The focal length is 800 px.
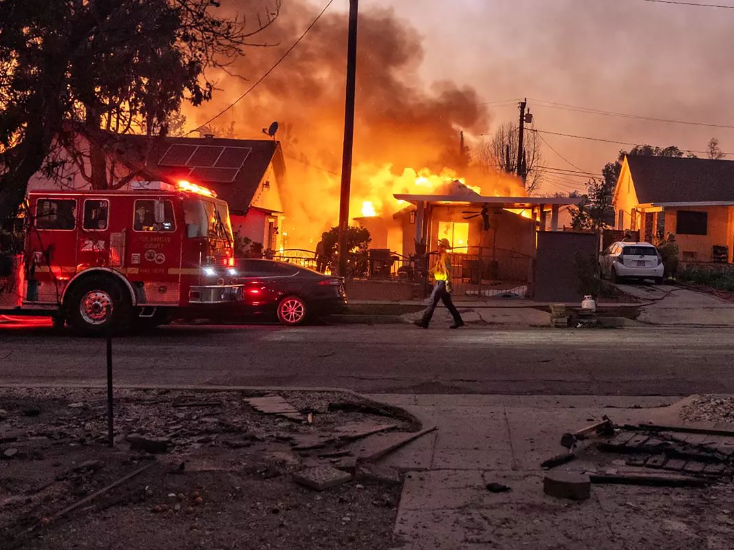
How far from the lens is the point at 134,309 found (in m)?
13.8

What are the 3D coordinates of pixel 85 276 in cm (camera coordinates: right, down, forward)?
(-474, 3, 1362)

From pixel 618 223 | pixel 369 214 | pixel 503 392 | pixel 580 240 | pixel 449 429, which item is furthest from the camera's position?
pixel 618 223

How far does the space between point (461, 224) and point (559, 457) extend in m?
21.9

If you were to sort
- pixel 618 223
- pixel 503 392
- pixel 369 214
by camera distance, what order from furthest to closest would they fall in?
pixel 618 223
pixel 369 214
pixel 503 392

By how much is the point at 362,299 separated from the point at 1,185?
1555cm

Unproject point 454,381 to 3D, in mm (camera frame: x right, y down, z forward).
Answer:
(1030, 1260, 9425)

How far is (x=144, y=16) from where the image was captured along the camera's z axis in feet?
17.4

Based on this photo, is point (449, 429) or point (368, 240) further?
point (368, 240)

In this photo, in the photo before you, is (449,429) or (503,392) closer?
(449,429)

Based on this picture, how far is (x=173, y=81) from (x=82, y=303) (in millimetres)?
8655

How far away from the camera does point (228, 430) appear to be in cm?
685

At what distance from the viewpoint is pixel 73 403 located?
25.5ft

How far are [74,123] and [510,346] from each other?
8.09 m

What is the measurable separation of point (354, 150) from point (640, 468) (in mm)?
31525

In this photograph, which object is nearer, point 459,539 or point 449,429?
point 459,539

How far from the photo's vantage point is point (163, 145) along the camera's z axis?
277 inches

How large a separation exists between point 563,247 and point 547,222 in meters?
26.0

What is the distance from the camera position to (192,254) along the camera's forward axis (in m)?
13.6

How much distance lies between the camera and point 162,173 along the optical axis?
52.0ft

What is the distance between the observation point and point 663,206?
30864mm

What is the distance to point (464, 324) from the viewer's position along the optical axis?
16.1 metres

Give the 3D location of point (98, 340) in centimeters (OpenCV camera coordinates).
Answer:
(-436, 107, 1313)
